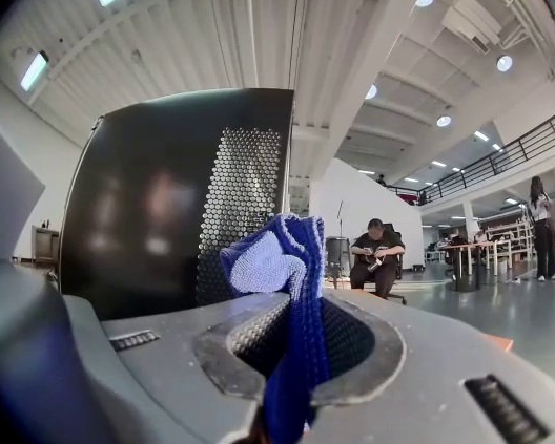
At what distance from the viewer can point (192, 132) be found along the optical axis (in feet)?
0.496

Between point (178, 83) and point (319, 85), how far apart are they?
1841 mm

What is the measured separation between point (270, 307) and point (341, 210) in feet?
13.095

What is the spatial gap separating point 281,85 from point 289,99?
2.072 m

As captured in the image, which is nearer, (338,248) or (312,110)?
(312,110)

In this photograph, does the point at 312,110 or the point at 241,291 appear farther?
the point at 312,110

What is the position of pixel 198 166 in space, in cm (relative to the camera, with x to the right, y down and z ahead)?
(-7.8, -5.2, 14.4)

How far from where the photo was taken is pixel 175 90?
5.389ft

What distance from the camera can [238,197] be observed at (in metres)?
0.138

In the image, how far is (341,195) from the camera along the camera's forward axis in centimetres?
378.0

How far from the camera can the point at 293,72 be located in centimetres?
136.6

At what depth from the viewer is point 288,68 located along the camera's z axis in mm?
1326

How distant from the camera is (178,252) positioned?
0.131 meters

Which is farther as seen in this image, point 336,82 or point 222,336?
point 336,82

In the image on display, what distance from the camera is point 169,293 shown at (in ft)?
0.410

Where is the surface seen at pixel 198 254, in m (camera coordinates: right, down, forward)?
(-0.067, 0.028, 0.131)

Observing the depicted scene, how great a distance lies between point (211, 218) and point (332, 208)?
386.5 centimetres

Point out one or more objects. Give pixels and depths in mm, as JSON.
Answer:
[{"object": "fridge", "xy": [164, 213], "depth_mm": 136}, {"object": "blue cloth", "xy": [284, 287], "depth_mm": 96}]
